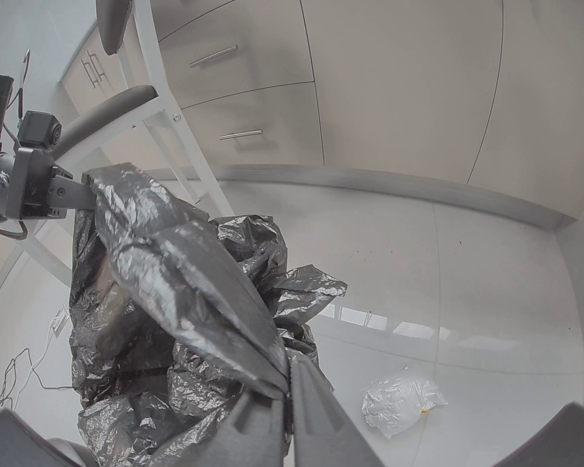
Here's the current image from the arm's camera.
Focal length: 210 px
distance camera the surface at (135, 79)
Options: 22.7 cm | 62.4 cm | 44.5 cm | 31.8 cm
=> 44.5 cm
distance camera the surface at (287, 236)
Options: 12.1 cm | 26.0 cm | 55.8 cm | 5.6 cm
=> 55.8 cm
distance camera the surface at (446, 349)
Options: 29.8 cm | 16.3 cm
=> 29.8 cm
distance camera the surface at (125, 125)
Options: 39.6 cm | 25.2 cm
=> 25.2 cm
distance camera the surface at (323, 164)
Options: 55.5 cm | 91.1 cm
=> 55.5 cm
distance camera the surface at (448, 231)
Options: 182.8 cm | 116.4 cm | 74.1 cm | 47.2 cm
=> 47.2 cm
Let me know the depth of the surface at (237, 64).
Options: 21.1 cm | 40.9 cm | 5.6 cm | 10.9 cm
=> 40.9 cm
